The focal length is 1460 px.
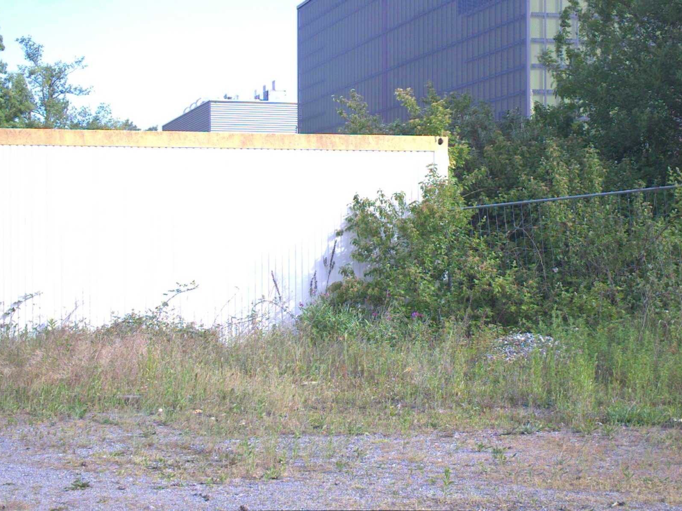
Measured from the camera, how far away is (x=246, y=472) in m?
9.57

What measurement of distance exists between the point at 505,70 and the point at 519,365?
22.1m

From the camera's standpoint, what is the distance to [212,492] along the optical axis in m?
8.62

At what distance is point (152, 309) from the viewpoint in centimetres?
1738

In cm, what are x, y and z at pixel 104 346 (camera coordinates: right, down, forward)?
(-245, 94, 1513)

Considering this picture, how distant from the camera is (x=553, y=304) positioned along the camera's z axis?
1739 centimetres

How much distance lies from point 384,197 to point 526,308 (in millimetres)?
2363

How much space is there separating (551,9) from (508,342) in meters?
19.1

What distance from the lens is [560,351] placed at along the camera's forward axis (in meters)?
15.2

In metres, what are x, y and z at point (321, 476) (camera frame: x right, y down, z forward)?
(-0.12, 1.38, 9.16)

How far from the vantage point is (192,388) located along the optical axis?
14.0 meters

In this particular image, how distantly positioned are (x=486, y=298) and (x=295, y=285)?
2.39 meters

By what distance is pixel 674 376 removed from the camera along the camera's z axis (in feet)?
42.2

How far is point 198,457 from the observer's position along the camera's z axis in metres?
10.2

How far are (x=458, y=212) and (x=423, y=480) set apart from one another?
29.0 feet

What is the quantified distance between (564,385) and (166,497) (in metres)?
5.64

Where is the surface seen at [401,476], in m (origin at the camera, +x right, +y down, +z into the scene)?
(0.38, 1.38, 9.18)

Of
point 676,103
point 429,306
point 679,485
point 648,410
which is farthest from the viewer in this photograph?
point 676,103

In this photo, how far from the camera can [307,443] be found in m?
9.46

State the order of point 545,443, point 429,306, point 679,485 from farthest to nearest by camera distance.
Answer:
point 429,306, point 545,443, point 679,485

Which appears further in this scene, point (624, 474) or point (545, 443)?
point (545, 443)

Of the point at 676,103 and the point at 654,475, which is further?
the point at 676,103

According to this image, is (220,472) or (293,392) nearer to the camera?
(220,472)
